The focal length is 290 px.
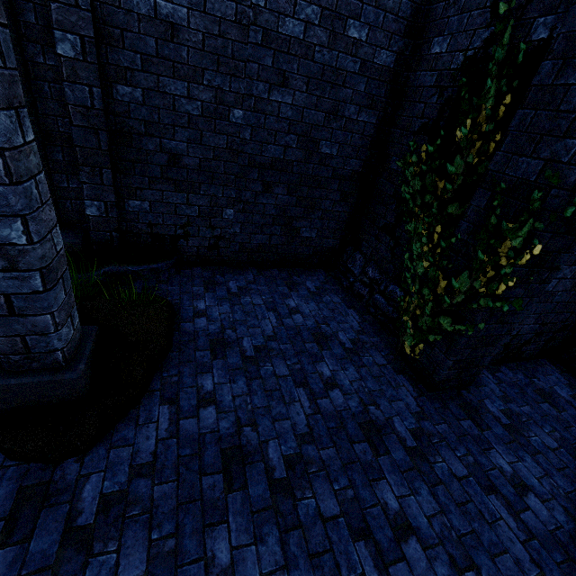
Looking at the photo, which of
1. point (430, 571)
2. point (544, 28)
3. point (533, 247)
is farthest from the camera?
point (544, 28)

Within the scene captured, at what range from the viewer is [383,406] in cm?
348

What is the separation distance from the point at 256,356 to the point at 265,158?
10.4 feet

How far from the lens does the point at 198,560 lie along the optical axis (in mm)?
2039

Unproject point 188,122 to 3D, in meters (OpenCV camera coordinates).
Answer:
(-1.44, -2.39, 4.16)

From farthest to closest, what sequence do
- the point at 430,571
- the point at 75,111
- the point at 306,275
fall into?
the point at 306,275
the point at 75,111
the point at 430,571

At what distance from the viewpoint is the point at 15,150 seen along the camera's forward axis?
1.75 metres

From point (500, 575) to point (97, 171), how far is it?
6197 mm

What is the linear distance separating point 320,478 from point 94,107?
5.07 meters

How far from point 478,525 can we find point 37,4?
6.90m

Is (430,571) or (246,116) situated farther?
(246,116)

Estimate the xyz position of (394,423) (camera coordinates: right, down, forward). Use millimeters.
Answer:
(1225, 1556, 3309)

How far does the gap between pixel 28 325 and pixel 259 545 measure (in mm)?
2454

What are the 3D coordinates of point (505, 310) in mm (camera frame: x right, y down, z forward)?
(2078, 211, 2754)

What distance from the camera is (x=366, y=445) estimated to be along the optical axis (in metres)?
3.01

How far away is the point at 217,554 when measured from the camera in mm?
2082

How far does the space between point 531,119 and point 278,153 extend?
3.25 metres

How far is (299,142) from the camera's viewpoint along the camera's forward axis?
4.75 meters

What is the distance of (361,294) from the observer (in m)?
5.41

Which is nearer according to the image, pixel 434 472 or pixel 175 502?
pixel 175 502

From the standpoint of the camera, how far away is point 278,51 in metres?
4.01

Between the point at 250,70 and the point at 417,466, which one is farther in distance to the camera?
the point at 250,70

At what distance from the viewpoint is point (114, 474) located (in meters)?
2.38
